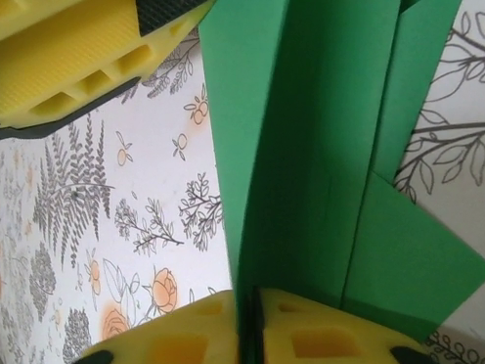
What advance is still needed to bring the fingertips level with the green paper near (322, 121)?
Approximately 1.3 cm.
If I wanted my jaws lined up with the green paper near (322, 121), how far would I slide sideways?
About 1.6 cm to the right.
